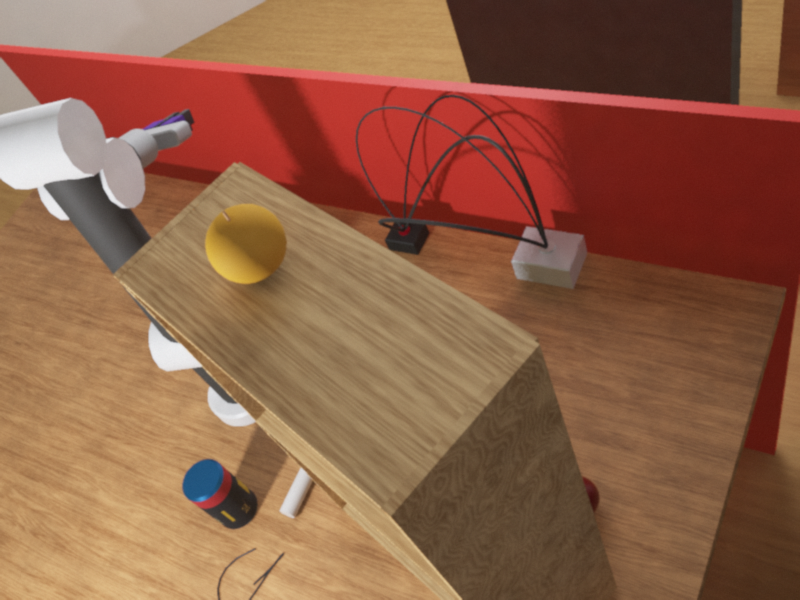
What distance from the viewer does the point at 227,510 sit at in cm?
119.2

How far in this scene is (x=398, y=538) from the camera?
0.836 meters

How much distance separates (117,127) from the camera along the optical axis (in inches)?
72.51

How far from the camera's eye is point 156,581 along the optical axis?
1.236 metres

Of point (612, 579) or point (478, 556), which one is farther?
point (612, 579)

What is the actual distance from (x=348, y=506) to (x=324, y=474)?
315 millimetres

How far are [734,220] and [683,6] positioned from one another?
99.9 cm

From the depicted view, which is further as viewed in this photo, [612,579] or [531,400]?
[612,579]

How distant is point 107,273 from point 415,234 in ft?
2.226

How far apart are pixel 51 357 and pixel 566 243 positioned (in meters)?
1.009

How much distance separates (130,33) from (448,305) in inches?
125.26

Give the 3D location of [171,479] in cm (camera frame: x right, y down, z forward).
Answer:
(-37.5, 29.5, 133.5)

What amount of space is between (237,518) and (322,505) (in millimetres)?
128

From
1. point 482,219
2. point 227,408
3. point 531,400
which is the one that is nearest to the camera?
point 531,400

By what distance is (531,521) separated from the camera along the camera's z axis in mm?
717

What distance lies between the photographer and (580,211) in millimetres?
1358

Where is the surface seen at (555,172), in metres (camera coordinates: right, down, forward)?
(0.249, -0.204, 1.303)

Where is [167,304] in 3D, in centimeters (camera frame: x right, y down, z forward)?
(-20.3, 0.4, 71.1)

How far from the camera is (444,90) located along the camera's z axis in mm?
1256

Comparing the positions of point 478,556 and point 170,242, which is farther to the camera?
point 170,242

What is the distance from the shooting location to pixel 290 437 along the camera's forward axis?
3.105 ft

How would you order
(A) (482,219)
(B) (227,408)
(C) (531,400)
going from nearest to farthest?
(C) (531,400)
(B) (227,408)
(A) (482,219)

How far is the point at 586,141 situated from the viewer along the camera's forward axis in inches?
47.74
